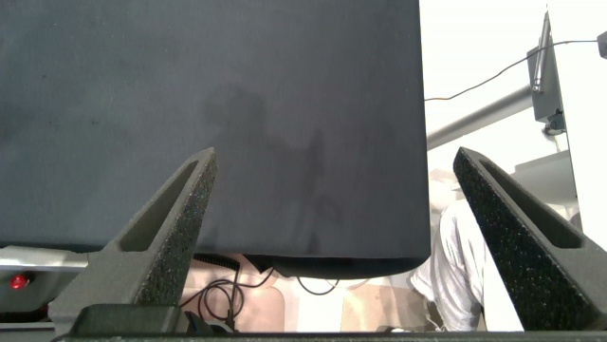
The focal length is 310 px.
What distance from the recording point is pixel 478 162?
11.0 centimetres

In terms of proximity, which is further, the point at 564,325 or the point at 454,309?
the point at 454,309

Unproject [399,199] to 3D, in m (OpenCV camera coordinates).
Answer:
(0.107, 0.032, 0.359)

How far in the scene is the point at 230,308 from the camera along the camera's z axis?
0.97m

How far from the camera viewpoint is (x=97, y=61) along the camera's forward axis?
29.4 centimetres

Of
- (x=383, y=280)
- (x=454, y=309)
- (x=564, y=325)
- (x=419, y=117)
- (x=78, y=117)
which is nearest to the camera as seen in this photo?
(x=564, y=325)

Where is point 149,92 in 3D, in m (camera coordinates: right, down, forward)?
(-0.156, -0.078, 0.302)

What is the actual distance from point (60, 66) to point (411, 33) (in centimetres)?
40.3

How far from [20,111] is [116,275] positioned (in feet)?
0.97

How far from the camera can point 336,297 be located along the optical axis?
1.08m

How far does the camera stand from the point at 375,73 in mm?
385

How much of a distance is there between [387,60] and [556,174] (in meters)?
0.48

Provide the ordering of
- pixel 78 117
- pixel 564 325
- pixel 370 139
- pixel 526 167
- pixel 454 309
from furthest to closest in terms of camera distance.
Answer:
pixel 454 309 → pixel 526 167 → pixel 370 139 → pixel 78 117 → pixel 564 325

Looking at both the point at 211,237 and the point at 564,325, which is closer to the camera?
the point at 564,325

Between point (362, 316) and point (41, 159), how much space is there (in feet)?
3.53

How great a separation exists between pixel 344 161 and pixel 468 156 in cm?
23.5

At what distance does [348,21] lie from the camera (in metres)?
0.39

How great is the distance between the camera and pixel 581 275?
2.74 inches

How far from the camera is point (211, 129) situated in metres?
0.31

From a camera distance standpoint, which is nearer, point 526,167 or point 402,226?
point 402,226

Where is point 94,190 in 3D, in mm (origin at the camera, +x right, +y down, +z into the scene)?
(-189, 17, 270)

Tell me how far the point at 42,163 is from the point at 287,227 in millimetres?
224

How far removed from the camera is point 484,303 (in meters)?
0.76
